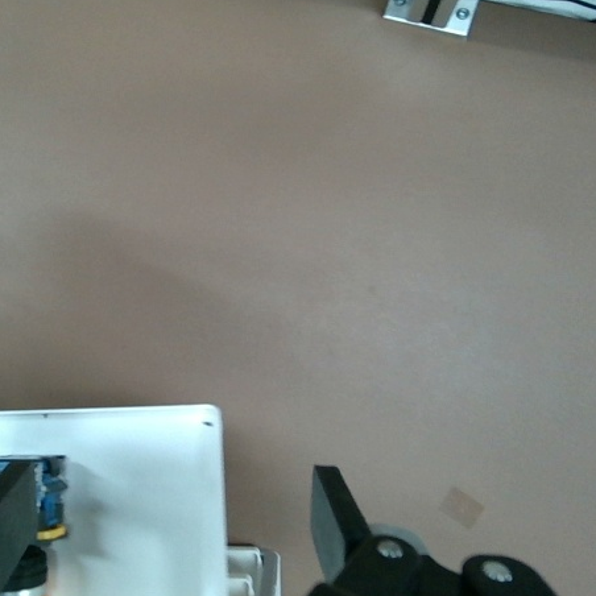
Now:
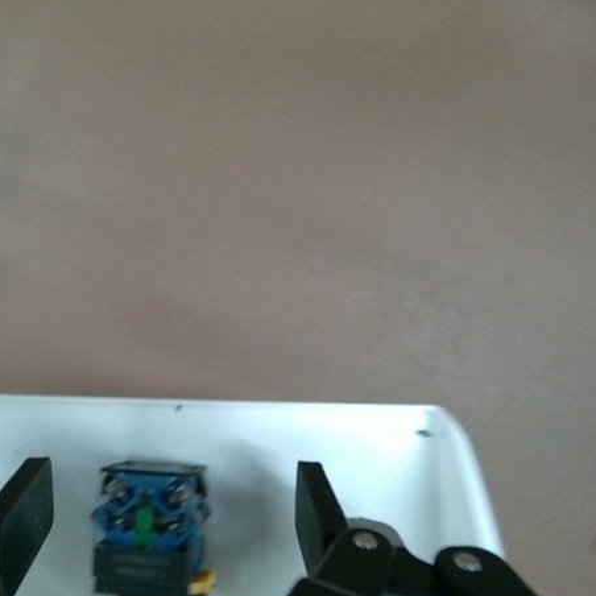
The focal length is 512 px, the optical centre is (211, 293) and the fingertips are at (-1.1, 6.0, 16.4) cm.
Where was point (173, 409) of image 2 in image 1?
[42, 416]
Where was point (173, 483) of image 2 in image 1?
[31, 466]
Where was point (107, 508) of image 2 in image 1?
out of view
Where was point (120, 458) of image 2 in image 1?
[6, 453]
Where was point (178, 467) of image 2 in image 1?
[40, 456]
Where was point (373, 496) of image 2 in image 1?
[177, 469]
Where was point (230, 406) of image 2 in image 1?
[81, 412]
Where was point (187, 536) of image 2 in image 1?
[41, 501]
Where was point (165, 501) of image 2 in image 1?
[28, 479]
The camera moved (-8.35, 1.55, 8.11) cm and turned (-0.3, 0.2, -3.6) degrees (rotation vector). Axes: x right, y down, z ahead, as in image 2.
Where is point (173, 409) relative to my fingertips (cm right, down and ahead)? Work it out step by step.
Same point in image 1: (42, 416)
Lens distortion: small
Corrected for the turn = (42, 416) rotated by (0.3, -0.2, 3.6) degrees = (33, 402)
Shift in x = 33 − 173 = -140 px
Pixels from centre = 33 − 211 = -178 px
Depth = (focal length × move right − pixels from centre × move ahead) ÷ shift = (512 × (-8.35) − (-178) × 8.11) ÷ (-140) = (-4275.2 − (-1443.58)) ÷ (-140) = -2831.62 ÷ (-140) = 20.2 cm
Right of the camera = (x − centre x) × depth ÷ focal length = (173 − 211) × 20.2 ÷ 512 = -1.5 cm
Down from the camera = (y − centre y) × depth ÷ focal length = (409 − 293) × 20.2 ÷ 512 = 4.6 cm
From the fingertips = (right, down, depth) − fingertips = (-1.5, 4.6, 20.2) − (-1.1, 6.0, 16.4) = (-0.4, -1.4, 3.8) cm
Between the fingers? no
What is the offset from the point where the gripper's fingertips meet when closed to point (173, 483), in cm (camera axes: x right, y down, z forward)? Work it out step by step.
Same point in image 1: (31, 466)
Lens distortion: small
Corrected for the turn = (31, 466) rotated by (0.3, -0.2, 3.6) degrees = (19, 452)
Shift in x = 19 − 173 = -154 px
Pixels from centre = 19 − 211 = -192 px
Depth = (focal length × move right − pixels from centre × move ahead) ÷ shift = (512 × (-8.35) − (-192) × 8.11) ÷ (-154) = (-4275.2 − (-1557.12)) ÷ (-154) = -2718.08 ÷ (-154) = 17.6 cm
Right of the camera = (x − centre x) × depth ÷ focal length = (173 − 211) × 17.6 ÷ 512 = -1.3 cm
Down from the camera = (y − centre y) × depth ÷ focal length = (483 − 293) × 17.6 ÷ 512 = 6.5 cm
From the fingertips = (right, down, depth) − fingertips = (-1.3, 6.5, 17.6) − (-1.1, 6.0, 16.4) = (-0.2, 0.5, 1.2) cm
Between the fingers? maybe
